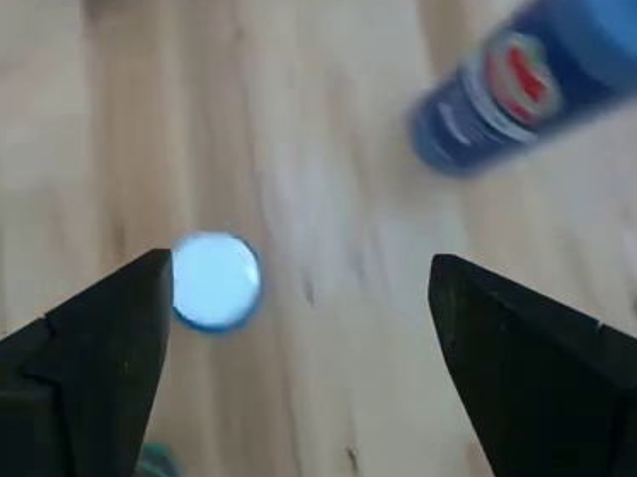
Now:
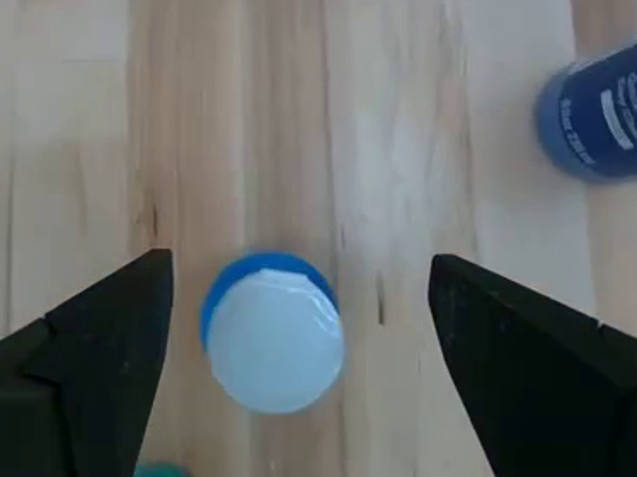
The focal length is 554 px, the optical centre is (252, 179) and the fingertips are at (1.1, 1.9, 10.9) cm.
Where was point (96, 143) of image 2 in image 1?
[68, 186]
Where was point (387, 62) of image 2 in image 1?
[293, 103]
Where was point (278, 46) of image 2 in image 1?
[208, 98]
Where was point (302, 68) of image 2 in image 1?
[228, 114]
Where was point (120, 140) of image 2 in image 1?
[87, 182]
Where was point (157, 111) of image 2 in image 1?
[116, 157]
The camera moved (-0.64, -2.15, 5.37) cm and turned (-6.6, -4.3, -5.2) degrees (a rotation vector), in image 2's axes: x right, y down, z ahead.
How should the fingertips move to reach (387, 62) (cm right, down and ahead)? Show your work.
In image 1: (293, 103)
Lens distortion: small
Without the rotation = (293, 103) rotated by (6.6, 4.3, 5.2) degrees = (346, 42)
Shift in x = 346 - 387 = -41 px
Pixels from centre = 346 - 252 = 94 px
Depth = (focal length * move right - pixels from centre * move ahead) / shift = (554 * (-0.64) - 94 * 5.37) / (-41) = (-354.56 - 504.78) / (-41) = -859.34 / (-41) = 21.0 cm
Right of the camera = (x - centre x) * depth / focal length = (387 - 252) * 21.0 / 554 = 5.1 cm
Down from the camera = (y - centre y) * depth / focal length = (62 - 179) * 21.0 / 554 = -4.4 cm
From the fingertips = (right, down, depth) - fingertips = (5.1, -4.4, 21.0) - (1.1, 1.9, 10.9) = (4.0, -6.3, 10.1) cm
Between the fingers? no
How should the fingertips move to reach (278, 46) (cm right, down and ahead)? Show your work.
In image 1: (208, 98)
Lens distortion: small
Without the rotation = (208, 98) rotated by (6.6, 4.3, 5.2) degrees = (260, 30)
Shift in x = 260 - 278 = -18 px
Pixels from centre = 260 - 252 = 8 px
Depth = (focal length * move right - pixels from centre * move ahead) / shift = (554 * (-0.64) - 8 * 5.37) / (-18) = (-354.56 - 42.96) / (-18) = -397.52 / (-18) = 22.1 cm
Right of the camera = (x - centre x) * depth / focal length = (278 - 252) * 22.1 / 554 = 1.0 cm
Down from the camera = (y - centre y) * depth / focal length = (46 - 179) * 22.1 / 554 = -5.3 cm
From the fingertips = (right, down, depth) - fingertips = (1.0, -5.3, 22.1) - (1.1, 1.9, 10.9) = (-0.1, -7.2, 11.2) cm
Between the fingers? no
